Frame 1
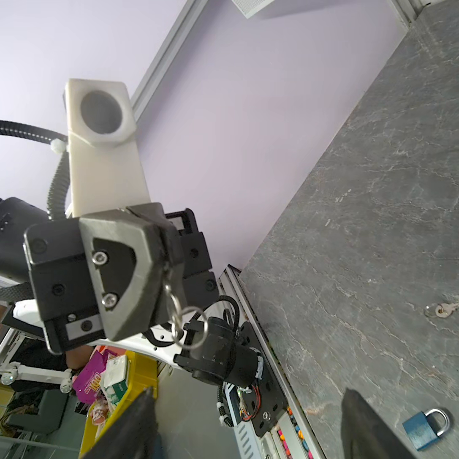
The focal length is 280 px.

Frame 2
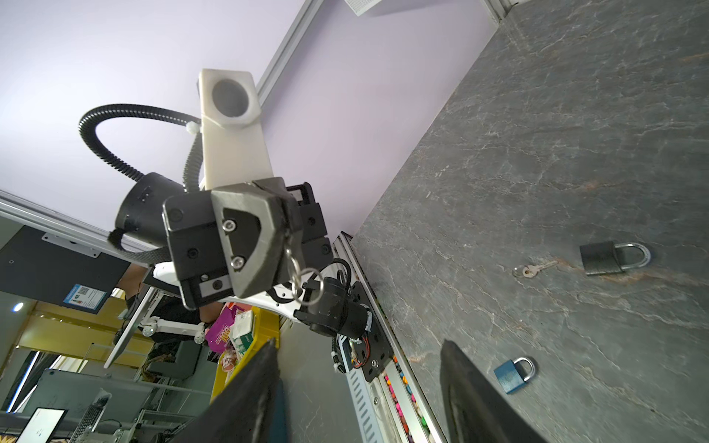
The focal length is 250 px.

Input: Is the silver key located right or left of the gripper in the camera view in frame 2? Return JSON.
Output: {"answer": "right"}
